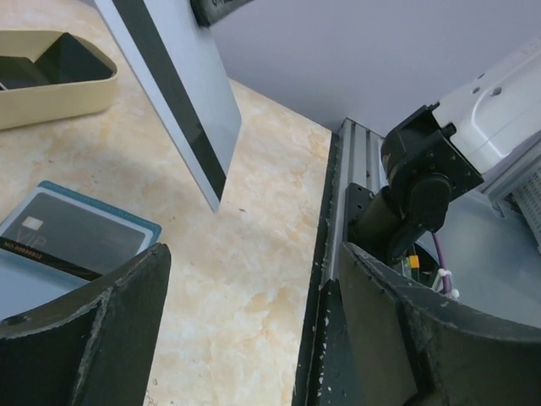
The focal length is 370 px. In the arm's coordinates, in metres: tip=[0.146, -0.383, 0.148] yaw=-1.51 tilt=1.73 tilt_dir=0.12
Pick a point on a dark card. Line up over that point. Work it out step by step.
Dark card: pixel (57, 234)
Spot straight below the gripper: (173, 387)
Gap right in the image ~ -0.102 m
Gap up in the image ~ 0.081 m
Image right, in the arm's axes = (cos(yaw), sin(yaw)) = (cos(-1.51), sin(-1.51)) = (0.061, -0.998)
Image up, in the arm's axes = (-sin(yaw), cos(yaw)) = (0.998, 0.061)
Move = gap right * image right + gap up * image up = -0.102 * (0.061, -0.998) + 0.081 * (0.998, 0.061) = (0.075, 0.107) m
New position = tip + move = (0.146, -0.383) + (0.075, 0.107) = (0.221, -0.276) m
Length of the move = sqrt(0.075**2 + 0.107**2) = 0.131 m
Already lined up (within 0.02 m)? 0.131 >= 0.02, so no
